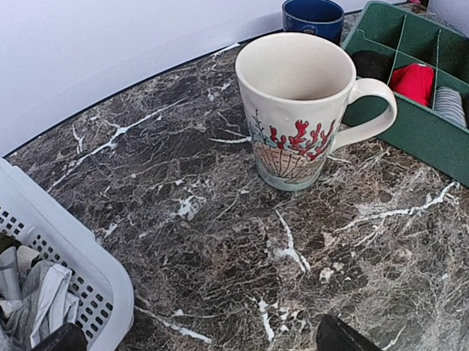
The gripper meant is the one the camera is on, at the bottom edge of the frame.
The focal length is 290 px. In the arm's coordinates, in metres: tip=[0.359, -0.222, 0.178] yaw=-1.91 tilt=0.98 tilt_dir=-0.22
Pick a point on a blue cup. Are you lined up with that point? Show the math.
Blue cup: at (312, 15)
Going straight down, the gripper lands at: (234, 343)
Gap right in the image ≈ 0.167 m
Gap up in the image ≈ 0.408 m
Image right, in the arm's axes = (cos(yaw), sin(yaw)) = (cos(-1.91), sin(-1.91)) = (-0.333, -0.943)
Image up, in the arm's axes = (-sin(yaw), cos(yaw)) = (0.943, -0.333)
Move = gap right × image right + gap up × image up = 0.167 × (-0.333, -0.943) + 0.408 × (0.943, -0.333) = (0.329, -0.293) m
New position = tip + move = (0.359, -0.222) + (0.329, -0.293) = (0.688, -0.515) m
Length of the move = √(0.329² + (-0.293)²) = 0.441 m
Lined up (within 0.02 m)? 0.441 ≥ 0.02, so no
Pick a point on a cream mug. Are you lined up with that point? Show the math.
Cream mug: at (299, 84)
Going straight down, the gripper lands at: (234, 343)
Gap right in the image ≈ 0.085 m
Gap up in the image ≈ 0.206 m
Image right, in the arm's axes = (cos(yaw), sin(yaw)) = (cos(-1.91), sin(-1.91)) = (-0.333, -0.943)
Image up, in the arm's axes = (-sin(yaw), cos(yaw)) = (0.943, -0.333)
Move = gap right × image right + gap up × image up = 0.085 × (-0.333, -0.943) + 0.206 × (0.943, -0.333) = (0.166, -0.149) m
New position = tip + move = (0.359, -0.222) + (0.166, -0.149) = (0.525, -0.371) m
Length of the move = √(0.166² + (-0.149)²) = 0.223 m
Lined up (within 0.02 m)? 0.223 ≥ 0.02, so no
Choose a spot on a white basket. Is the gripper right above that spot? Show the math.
White basket: at (1, 200)
Going straight down, the gripper lands at: (234, 343)
Gap right in the image ≈ -0.259 m
Gap up in the image ≈ 0.143 m
Image right, in the arm's axes = (cos(yaw), sin(yaw)) = (cos(-1.91), sin(-1.91)) = (-0.333, -0.943)
Image up, in the arm's axes = (-sin(yaw), cos(yaw)) = (0.943, -0.333)
Move = gap right × image right + gap up × image up = -0.259 × (-0.333, -0.943) + 0.143 × (0.943, -0.333) = (0.221, 0.197) m
New position = tip + move = (0.359, -0.222) + (0.221, 0.197) = (0.580, -0.025) m
Length of the move = √(0.221² + 0.197²) = 0.296 m
Lined up (within 0.02 m)? 0.296 ≥ 0.02, so no
